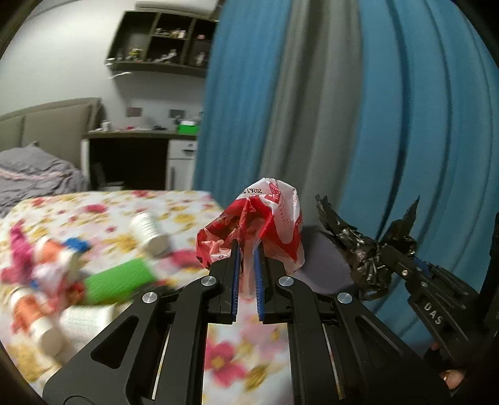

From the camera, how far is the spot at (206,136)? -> around 120.6 centimeters
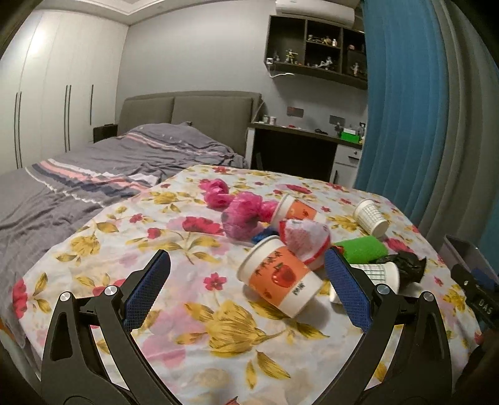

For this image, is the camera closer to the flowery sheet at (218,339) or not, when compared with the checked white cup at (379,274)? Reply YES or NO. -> YES
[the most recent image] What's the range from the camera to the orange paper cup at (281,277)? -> around 17.5 centimeters
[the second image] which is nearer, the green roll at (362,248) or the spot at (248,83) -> the green roll at (362,248)
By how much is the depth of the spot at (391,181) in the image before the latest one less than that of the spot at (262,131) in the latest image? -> 126.9 centimeters
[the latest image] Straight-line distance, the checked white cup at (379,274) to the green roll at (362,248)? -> around 10.0 centimeters
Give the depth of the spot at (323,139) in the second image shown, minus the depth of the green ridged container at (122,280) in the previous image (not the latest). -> 110.4 centimeters
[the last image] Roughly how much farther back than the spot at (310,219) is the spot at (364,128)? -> around 121.3 centimeters
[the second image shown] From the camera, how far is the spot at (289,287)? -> around 16.7 centimeters
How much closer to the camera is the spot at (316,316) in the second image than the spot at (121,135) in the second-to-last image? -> 92.0 centimeters
